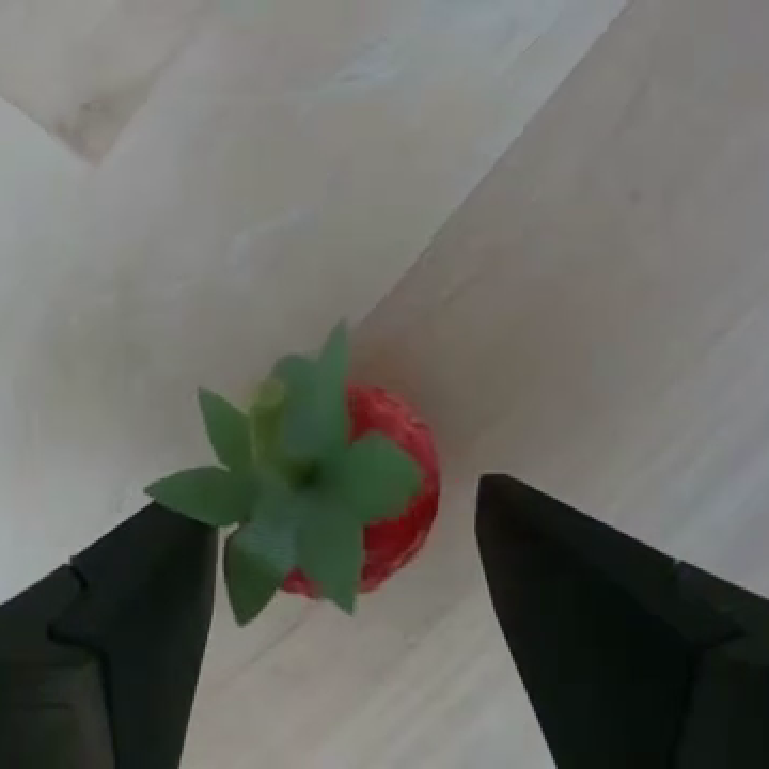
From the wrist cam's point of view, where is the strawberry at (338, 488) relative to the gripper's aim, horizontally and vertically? 0.3 cm left, then 0.9 cm up
